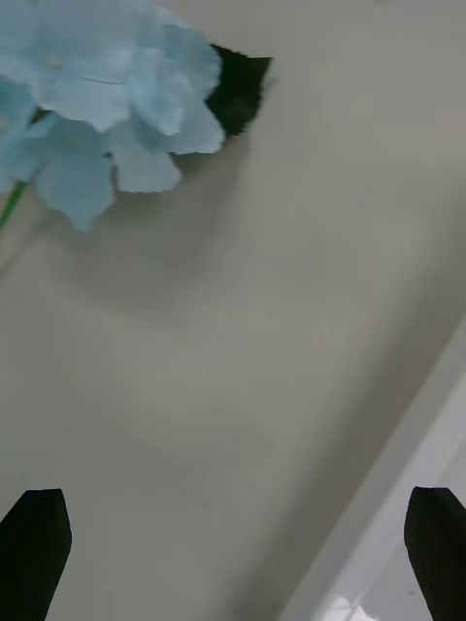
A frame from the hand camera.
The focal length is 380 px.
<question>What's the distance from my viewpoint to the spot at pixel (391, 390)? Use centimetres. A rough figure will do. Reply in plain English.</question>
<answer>The spot at pixel (391, 390) lies at roughly 18 cm from the camera.</answer>
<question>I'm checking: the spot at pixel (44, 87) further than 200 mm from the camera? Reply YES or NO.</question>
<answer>NO.</answer>
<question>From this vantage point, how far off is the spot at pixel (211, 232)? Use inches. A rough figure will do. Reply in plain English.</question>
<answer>The estimated depth of the spot at pixel (211, 232) from the camera is 8 in.</answer>
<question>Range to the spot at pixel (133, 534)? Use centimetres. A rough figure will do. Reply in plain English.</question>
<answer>Seen from the camera, the spot at pixel (133, 534) lies at a depth of 21 cm.</answer>
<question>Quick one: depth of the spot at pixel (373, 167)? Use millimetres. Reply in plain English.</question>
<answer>Measured from the camera, the spot at pixel (373, 167) is 186 mm away.</answer>
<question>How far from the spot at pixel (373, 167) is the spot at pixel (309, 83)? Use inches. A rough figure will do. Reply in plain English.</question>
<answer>Between the spot at pixel (309, 83) and the spot at pixel (373, 167), the distance is 2 in.</answer>
